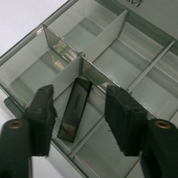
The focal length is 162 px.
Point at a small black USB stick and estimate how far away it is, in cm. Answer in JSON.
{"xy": [76, 109], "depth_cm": 15.0}
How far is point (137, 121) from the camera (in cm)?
7.0
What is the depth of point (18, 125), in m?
0.07
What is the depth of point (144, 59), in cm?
17.4
